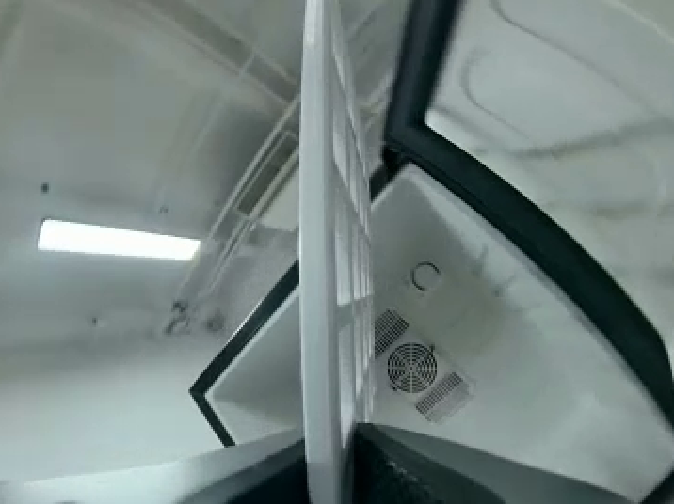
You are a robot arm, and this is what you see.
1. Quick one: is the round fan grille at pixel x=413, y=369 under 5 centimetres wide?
no
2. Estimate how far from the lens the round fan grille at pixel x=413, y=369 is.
445 millimetres
